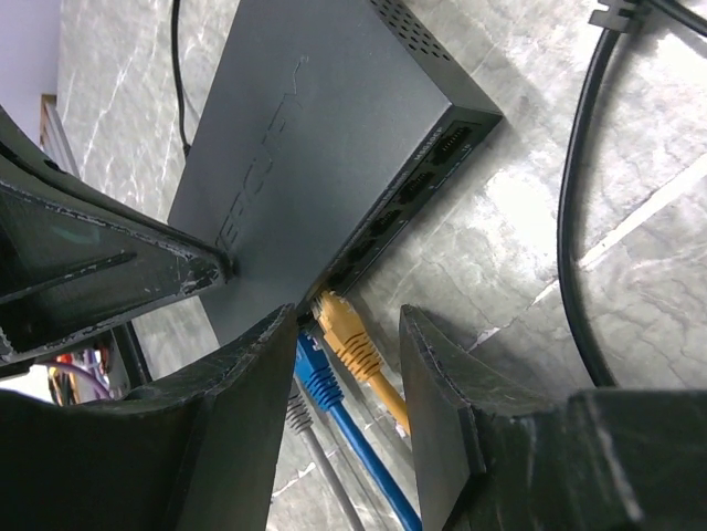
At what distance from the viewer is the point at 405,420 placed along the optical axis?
0.145m

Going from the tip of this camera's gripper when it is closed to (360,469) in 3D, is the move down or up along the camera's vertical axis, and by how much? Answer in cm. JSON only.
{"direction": "down", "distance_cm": 6.9}

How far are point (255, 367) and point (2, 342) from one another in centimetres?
11.9

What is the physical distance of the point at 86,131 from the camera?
0.425 m

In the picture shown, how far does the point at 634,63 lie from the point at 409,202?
0.065 m

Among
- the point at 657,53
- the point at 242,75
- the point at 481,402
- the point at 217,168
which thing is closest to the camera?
the point at 481,402

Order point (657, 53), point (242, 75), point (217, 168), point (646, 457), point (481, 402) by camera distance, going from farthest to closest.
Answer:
point (217, 168)
point (242, 75)
point (657, 53)
point (481, 402)
point (646, 457)

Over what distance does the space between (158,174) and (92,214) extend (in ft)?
0.513

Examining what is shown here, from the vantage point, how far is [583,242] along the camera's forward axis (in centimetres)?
10.7

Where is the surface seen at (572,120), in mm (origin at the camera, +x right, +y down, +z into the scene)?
(52, -35, 105)

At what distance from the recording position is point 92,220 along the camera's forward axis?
6.25 inches

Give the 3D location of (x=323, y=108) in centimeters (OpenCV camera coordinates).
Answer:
(-1.2, -4.7, 13.2)

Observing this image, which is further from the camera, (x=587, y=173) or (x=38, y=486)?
(x=587, y=173)

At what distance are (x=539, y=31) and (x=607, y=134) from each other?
1.25 inches

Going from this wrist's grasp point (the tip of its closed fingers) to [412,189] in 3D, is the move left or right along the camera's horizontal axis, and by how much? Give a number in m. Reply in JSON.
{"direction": "right", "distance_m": 0.020}

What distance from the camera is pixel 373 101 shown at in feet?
0.384

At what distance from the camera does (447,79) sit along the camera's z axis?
0.111m

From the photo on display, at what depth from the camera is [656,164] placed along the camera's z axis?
9.4cm

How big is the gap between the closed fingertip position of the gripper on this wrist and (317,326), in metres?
0.041

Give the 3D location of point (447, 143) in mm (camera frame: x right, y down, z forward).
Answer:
(23, -32, 116)

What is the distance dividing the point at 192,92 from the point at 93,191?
10.3 centimetres

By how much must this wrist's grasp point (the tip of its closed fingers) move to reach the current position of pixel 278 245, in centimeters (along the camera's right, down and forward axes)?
(-2.5, -2.5, 1.0)

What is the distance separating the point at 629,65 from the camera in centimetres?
9.6

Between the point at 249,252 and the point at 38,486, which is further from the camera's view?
the point at 249,252

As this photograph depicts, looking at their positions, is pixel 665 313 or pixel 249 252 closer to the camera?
pixel 665 313

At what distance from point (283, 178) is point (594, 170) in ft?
0.318

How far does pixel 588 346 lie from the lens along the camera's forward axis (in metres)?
0.107
